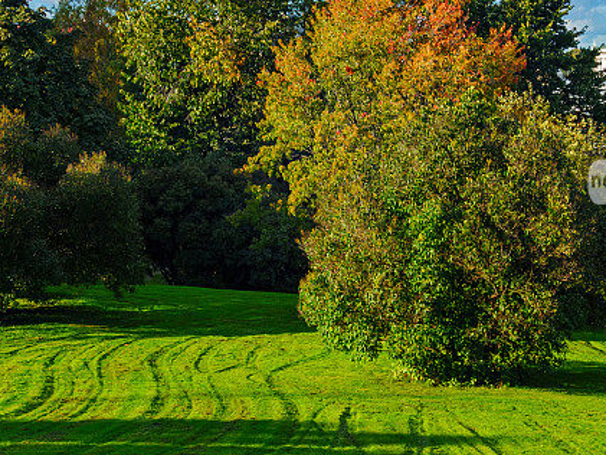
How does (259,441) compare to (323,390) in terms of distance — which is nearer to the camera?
(259,441)

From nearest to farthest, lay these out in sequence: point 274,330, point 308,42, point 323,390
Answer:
point 323,390 < point 274,330 < point 308,42

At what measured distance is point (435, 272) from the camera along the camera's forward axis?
17.4 m

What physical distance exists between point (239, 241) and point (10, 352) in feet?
59.1

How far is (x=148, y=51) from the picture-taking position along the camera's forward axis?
44115mm

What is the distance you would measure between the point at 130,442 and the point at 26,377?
21.3ft

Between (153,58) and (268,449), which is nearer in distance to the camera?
(268,449)

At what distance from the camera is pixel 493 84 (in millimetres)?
32290

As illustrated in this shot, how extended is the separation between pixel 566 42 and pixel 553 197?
31007 mm

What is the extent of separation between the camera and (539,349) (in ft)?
57.6

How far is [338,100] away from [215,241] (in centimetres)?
1190

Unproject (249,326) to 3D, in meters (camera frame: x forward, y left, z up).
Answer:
(27.99, 1.70, -3.15)

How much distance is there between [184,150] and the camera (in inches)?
1695

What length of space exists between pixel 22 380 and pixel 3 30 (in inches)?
739

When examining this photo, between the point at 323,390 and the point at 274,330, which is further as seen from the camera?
the point at 274,330

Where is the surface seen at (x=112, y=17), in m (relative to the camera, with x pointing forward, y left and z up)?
(61.80, 13.66, 15.07)

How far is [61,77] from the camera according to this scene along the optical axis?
3685cm

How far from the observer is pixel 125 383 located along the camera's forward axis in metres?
18.9

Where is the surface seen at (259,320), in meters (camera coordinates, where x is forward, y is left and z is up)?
(29.08, 1.43, -3.09)

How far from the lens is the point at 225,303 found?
1257 inches

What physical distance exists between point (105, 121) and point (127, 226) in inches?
528

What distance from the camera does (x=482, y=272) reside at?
17.2 meters

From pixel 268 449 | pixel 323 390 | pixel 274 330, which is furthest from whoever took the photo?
pixel 274 330
